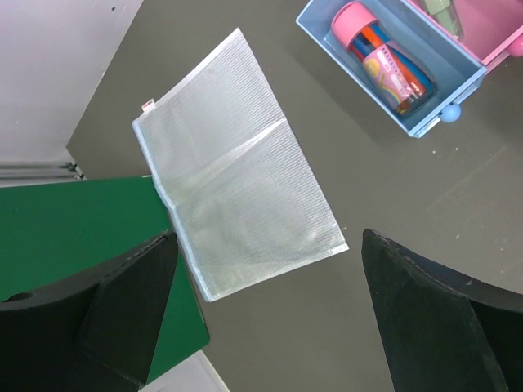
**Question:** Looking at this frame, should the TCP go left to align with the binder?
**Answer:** Yep.

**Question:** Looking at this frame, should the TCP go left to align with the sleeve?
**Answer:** Yep.

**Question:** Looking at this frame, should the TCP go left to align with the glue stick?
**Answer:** Nope.

